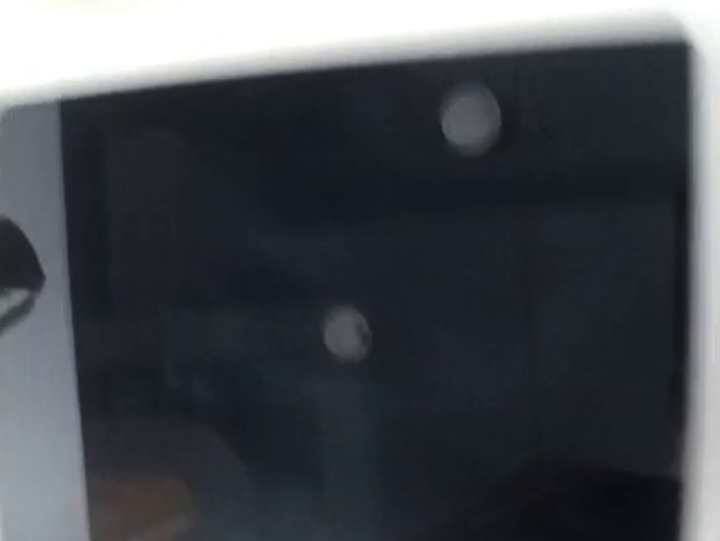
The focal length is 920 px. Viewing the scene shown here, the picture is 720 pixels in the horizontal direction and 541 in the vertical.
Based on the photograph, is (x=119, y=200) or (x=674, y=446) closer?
(x=674, y=446)

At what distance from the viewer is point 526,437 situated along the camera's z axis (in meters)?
0.11

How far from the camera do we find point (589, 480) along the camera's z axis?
0.356 feet

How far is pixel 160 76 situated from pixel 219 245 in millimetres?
28

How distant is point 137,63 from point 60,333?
0.151ft

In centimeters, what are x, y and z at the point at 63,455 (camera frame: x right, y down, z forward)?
(-5.0, 3.1, 14.9)

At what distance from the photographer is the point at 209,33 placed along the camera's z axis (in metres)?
0.13

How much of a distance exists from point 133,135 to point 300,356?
45 mm

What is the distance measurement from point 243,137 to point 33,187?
0.04m

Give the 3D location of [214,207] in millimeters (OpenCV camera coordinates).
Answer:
(-21, -9, 132)

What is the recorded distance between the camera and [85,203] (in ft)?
0.47

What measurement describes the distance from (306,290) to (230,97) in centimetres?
3.0

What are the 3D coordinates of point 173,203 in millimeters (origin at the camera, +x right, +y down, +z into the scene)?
(-28, -10, 136)

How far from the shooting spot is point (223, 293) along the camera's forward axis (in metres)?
0.13

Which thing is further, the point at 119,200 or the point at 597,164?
the point at 119,200

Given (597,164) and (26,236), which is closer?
(597,164)

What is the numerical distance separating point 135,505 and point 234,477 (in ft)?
0.07

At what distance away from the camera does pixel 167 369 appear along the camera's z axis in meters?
0.14

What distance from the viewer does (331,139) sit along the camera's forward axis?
12.3cm

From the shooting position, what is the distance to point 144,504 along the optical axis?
14.0cm

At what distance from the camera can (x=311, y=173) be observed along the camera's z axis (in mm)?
124
